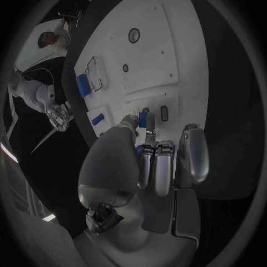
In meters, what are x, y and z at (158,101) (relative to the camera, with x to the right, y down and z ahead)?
(0.043, -0.045, 0.125)

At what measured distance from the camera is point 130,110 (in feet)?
0.55

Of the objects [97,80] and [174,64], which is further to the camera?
[97,80]

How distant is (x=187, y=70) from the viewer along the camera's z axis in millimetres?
81

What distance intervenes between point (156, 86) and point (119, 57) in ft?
0.28

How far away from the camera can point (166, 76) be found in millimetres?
97

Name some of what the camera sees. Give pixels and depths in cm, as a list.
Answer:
- board [151,50]: 8.8 cm

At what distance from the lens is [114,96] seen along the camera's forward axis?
7.14 inches

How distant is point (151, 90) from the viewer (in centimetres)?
12.9

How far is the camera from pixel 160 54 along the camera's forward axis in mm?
85

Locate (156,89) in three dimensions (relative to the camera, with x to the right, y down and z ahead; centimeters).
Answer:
(3.8, -6.3, 12.4)

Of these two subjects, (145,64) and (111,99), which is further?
(111,99)

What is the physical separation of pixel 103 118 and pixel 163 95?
183 millimetres

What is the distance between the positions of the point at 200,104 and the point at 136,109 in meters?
0.12

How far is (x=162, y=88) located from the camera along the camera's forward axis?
11.7cm

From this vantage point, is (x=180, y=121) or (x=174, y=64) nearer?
(x=174, y=64)

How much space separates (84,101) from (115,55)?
248mm

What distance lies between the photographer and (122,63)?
12.1 centimetres
